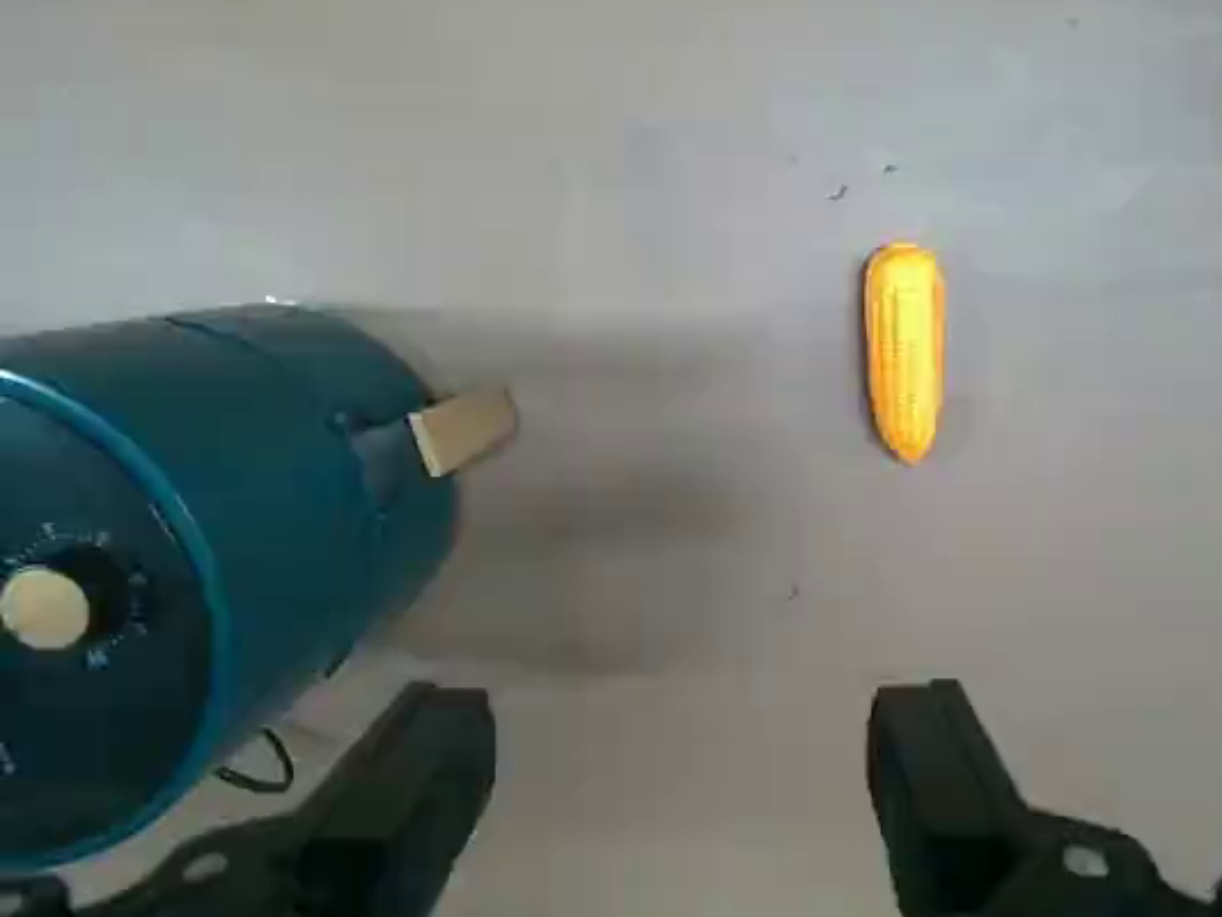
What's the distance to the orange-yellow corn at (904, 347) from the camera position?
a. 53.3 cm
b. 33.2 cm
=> a
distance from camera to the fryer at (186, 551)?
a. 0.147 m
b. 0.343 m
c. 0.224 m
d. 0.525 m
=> b
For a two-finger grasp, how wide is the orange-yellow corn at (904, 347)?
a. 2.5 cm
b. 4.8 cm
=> b
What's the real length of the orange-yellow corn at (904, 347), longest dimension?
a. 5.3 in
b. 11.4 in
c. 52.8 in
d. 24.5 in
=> a
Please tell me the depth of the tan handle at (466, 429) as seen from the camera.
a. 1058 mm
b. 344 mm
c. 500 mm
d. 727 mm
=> c
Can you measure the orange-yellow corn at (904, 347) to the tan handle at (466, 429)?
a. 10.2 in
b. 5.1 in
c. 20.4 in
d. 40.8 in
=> a
